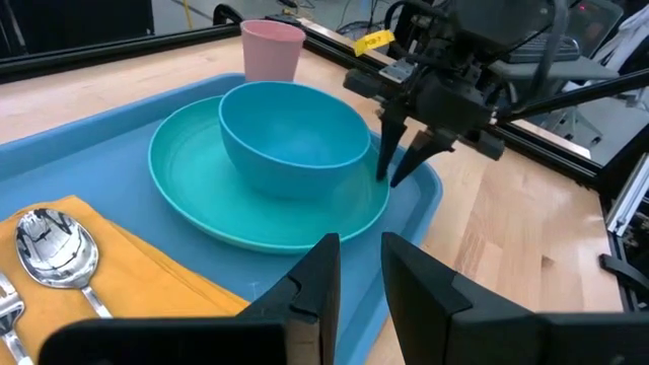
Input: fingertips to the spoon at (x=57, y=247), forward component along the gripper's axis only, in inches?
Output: 4.6
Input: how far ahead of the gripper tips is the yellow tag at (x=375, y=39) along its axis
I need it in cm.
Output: 28.9
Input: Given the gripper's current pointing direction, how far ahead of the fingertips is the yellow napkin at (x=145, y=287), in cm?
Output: 11.3
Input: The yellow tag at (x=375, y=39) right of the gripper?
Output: Yes
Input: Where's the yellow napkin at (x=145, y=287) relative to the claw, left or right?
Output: left
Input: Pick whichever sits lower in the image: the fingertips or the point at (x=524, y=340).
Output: The point at (x=524, y=340)
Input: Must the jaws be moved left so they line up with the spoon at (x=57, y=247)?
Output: Yes
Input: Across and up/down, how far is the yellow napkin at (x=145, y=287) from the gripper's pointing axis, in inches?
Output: left by 6.0 / down by 4.1
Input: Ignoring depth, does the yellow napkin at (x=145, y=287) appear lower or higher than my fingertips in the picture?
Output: Lower
